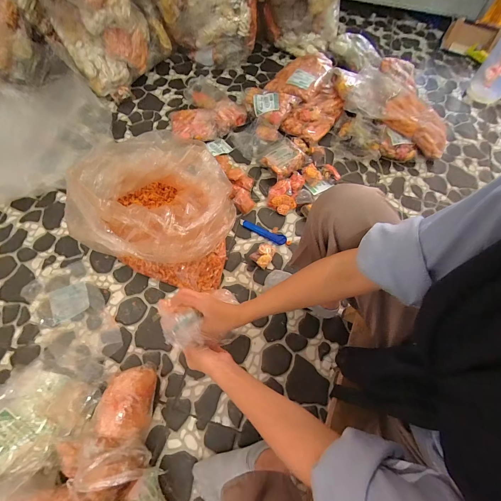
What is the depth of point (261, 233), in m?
0.806
